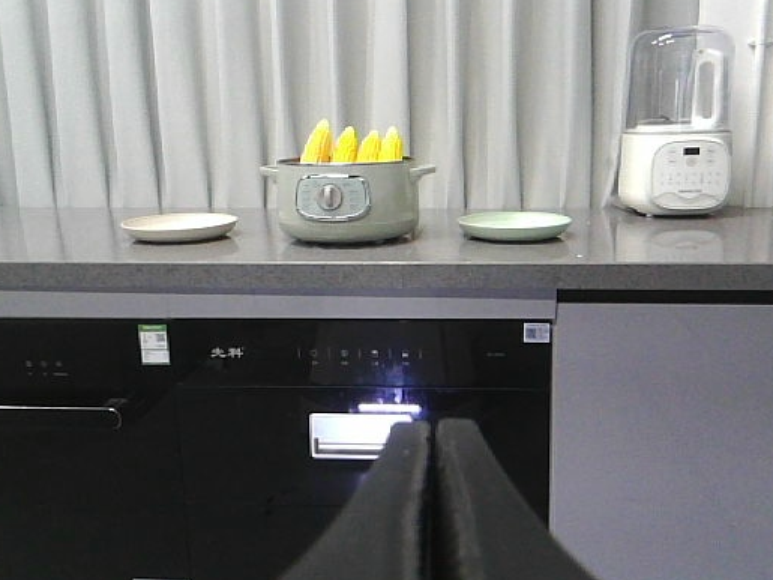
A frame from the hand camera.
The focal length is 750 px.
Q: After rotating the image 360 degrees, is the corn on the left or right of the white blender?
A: left
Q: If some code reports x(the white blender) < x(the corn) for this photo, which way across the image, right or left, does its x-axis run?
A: left
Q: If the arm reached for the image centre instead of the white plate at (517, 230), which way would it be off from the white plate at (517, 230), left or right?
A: left
